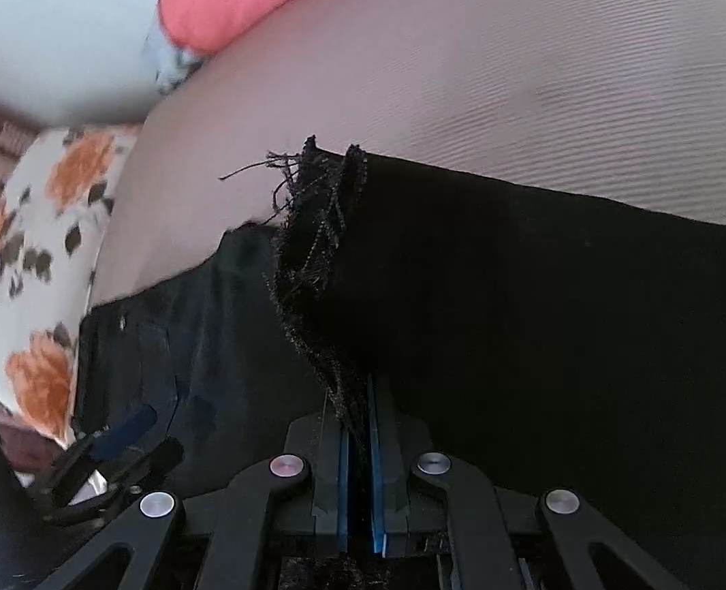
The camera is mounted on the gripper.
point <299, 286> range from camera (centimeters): 10.3
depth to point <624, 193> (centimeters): 14.4
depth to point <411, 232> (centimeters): 11.3
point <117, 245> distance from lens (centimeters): 55.3
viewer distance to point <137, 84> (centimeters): 69.5
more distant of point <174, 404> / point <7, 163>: point <7, 163>
